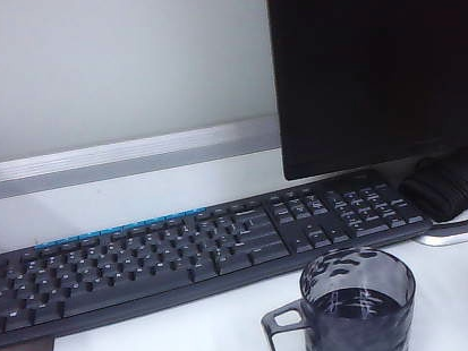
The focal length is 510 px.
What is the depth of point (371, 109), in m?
0.482
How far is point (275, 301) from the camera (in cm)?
47.6
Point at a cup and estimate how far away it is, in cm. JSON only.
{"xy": [352, 308], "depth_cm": 39.6}
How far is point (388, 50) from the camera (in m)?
0.454
